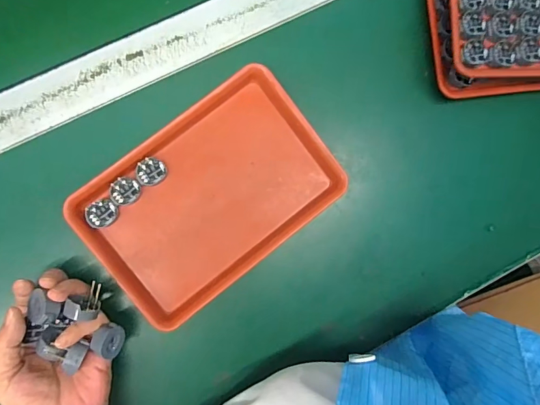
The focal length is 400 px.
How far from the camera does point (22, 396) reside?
0.308 m

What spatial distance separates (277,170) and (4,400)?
30.3 cm

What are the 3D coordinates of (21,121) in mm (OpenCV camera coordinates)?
(-237, -77, 379)

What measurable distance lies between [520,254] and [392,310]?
0.161 m

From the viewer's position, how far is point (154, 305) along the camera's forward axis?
385 mm

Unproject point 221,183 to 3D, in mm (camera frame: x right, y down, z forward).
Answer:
(-49, -19, 402)

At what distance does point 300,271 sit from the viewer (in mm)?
420

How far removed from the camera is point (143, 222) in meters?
0.390

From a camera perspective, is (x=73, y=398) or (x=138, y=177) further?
(x=138, y=177)

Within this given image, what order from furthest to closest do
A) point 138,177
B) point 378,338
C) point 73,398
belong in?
point 378,338, point 138,177, point 73,398

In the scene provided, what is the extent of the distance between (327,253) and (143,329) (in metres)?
0.202

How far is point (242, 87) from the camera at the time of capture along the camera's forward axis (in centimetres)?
39.6

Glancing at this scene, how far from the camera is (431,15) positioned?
1.399 ft

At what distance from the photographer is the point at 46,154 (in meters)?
0.387

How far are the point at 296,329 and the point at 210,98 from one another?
0.248 metres

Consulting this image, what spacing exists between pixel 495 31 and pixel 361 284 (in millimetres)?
286

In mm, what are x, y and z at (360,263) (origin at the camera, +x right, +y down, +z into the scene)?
(96, 65, 428)

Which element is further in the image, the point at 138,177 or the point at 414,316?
the point at 414,316

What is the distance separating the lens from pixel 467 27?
1.324 feet

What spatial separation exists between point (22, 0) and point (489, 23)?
18.34 inches

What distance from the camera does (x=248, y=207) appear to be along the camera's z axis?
40.6 cm

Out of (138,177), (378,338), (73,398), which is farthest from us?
(378,338)
